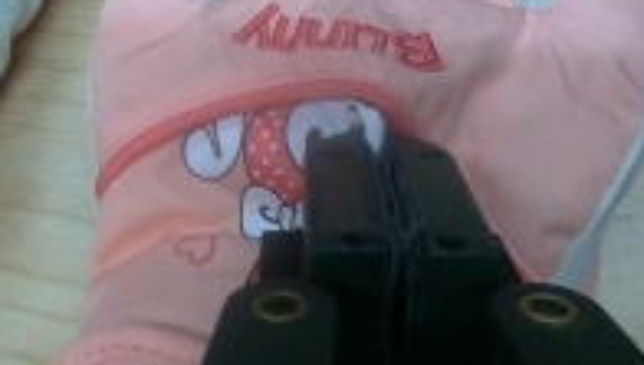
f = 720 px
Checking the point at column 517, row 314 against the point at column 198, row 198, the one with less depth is the point at column 517, row 314.
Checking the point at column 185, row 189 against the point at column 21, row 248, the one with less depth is the point at column 185, row 189.
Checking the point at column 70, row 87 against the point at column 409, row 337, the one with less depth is the point at column 409, row 337.
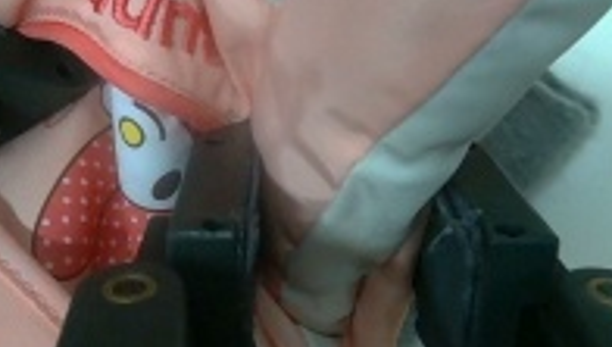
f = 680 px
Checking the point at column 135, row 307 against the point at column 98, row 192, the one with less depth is the point at column 135, row 307.
